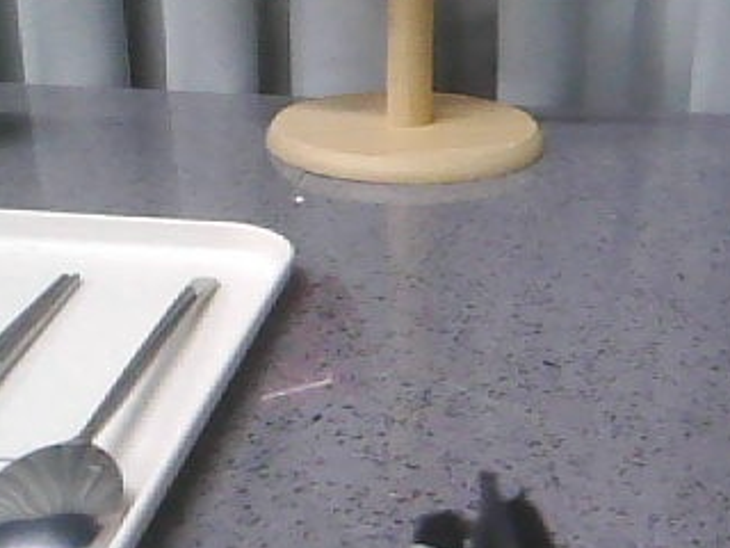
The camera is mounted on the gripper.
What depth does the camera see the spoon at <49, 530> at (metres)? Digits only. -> 0.271
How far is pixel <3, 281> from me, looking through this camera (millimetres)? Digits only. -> 432
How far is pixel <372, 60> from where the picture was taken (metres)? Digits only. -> 0.693
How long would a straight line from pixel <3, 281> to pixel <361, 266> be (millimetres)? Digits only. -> 133
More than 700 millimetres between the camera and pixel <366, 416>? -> No
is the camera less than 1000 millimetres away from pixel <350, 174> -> Yes
